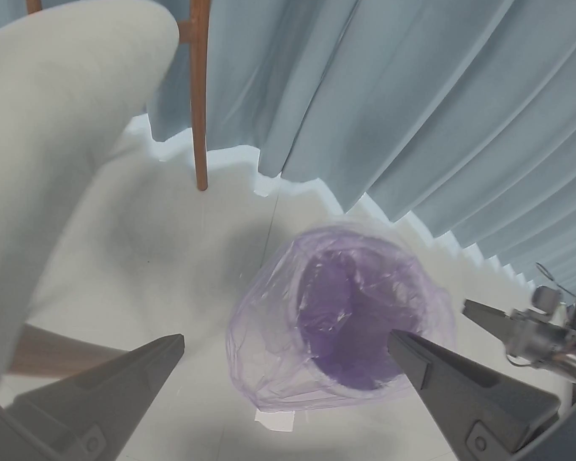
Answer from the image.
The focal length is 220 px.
Query: Is the surface at (288,78) nearer than 30 cm to the camera or not?
Result: no
Query: hey which is further back, the surface at (378,140) or the surface at (298,347)
Result: the surface at (378,140)
Query: Which is nearer to the camera, would you say: the surface at (316,299) or the surface at (411,408)?
Result: the surface at (316,299)
Query: Where along the depth axis is the surface at (297,347), counting from the camera?
Result: 22.7 cm
Query: please estimate depth for the surface at (148,171)
Result: 52.5 cm
Query: Give me the direct distance from the surface at (298,347) to the surface at (378,140).
Result: 46.1 cm
